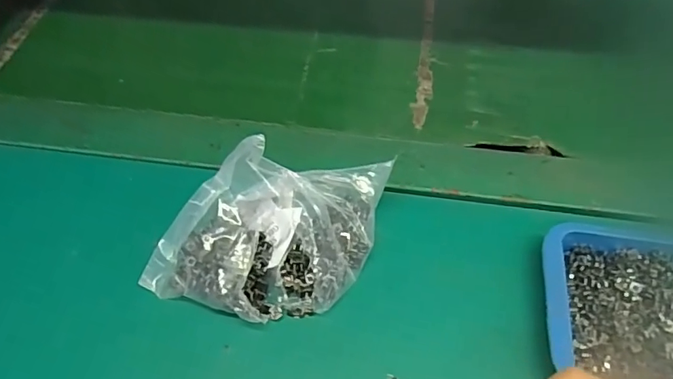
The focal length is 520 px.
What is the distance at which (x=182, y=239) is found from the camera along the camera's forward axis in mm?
343

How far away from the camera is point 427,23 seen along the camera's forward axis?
0.532 m

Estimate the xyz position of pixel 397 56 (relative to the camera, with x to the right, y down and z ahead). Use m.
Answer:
(0.059, -0.128, 0.501)

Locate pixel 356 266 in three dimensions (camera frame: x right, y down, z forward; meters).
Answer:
(0.014, 0.052, 0.351)

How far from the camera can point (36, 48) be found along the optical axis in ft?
1.694

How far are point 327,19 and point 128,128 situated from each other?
0.245 meters

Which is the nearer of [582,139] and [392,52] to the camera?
[582,139]

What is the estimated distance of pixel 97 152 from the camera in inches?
17.19

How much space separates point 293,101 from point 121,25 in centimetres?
20.7

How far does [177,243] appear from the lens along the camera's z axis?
345mm

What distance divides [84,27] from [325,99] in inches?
10.28

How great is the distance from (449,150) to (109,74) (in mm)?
326

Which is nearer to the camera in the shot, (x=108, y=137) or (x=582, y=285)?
(x=582, y=285)

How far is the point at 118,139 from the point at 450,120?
0.936 feet

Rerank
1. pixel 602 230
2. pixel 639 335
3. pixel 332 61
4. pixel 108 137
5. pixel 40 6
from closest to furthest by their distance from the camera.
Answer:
pixel 639 335 < pixel 602 230 < pixel 108 137 < pixel 332 61 < pixel 40 6

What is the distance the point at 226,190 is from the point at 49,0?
1.268ft

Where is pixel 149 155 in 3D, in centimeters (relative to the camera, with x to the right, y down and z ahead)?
(-15.8, -2.8, 43.7)

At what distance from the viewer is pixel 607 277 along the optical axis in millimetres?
333

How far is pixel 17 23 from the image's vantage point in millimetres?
559

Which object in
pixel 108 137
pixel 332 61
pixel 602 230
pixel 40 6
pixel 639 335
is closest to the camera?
pixel 639 335

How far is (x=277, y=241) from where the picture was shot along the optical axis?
34.7cm

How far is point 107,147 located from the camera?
436mm
